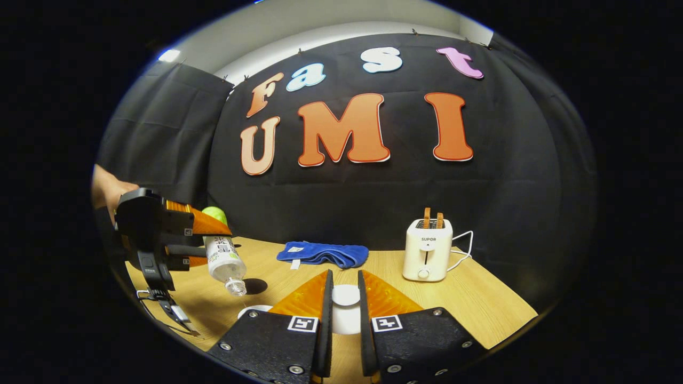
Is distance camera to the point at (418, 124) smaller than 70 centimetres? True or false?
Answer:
true
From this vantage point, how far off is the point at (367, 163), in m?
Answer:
0.571
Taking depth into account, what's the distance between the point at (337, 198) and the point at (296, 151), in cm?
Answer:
28.4
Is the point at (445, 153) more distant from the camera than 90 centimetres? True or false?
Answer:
false
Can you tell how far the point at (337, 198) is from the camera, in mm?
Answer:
629
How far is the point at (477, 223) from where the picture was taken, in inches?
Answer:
17.6
